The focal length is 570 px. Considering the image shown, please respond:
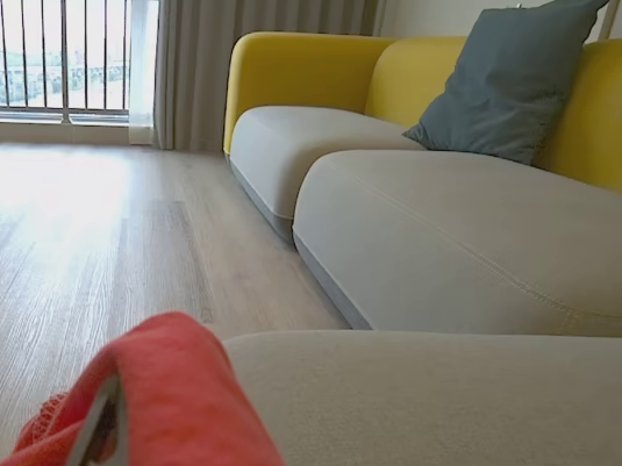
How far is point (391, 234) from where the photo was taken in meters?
1.140

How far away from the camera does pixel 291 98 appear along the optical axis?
8.784 feet

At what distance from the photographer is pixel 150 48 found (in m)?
3.242

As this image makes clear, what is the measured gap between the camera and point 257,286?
60.00 inches

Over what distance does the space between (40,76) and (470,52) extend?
2.394 metres

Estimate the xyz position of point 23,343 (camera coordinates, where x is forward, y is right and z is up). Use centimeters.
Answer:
(107.5, -57.5, -22.3)

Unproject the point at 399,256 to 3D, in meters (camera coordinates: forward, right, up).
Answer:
(1.100, 0.147, -0.045)

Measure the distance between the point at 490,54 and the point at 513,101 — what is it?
159 mm

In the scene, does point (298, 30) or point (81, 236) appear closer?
point (81, 236)

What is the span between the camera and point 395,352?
51.3 cm

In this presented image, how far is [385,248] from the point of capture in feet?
3.762

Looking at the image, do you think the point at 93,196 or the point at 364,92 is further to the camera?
the point at 364,92

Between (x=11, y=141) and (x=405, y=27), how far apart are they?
2154 millimetres

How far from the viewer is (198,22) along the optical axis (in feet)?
10.555

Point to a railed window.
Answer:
(59, 30)

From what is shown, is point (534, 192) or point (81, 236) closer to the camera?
point (534, 192)

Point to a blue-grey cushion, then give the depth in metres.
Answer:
[512, 76], 1.634 metres

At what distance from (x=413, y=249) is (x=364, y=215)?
0.221 m

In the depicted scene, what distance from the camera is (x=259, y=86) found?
265.4 centimetres
